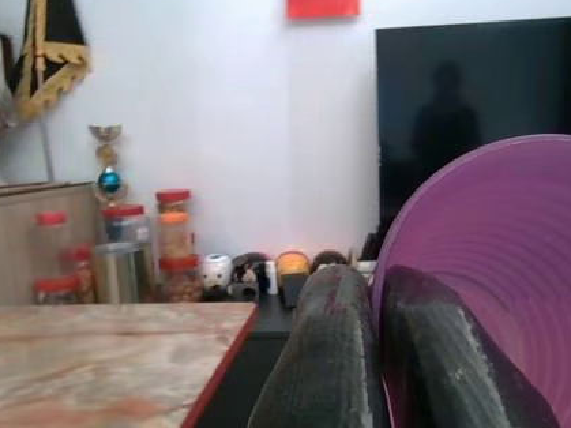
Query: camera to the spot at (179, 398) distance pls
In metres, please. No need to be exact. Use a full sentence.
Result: In camera coordinates, the spot at (179, 398) has a depth of 0.56 metres.
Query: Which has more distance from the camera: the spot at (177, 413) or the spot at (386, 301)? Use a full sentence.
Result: In this photo, of the spot at (386, 301) and the spot at (177, 413), the more distant one is the spot at (177, 413).
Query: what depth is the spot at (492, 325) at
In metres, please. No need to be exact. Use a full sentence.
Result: From where the picture was taken, the spot at (492, 325) is about 0.15 metres away.
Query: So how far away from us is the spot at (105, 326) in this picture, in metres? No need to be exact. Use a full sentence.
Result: The camera sees the spot at (105, 326) at a depth of 0.85 metres.
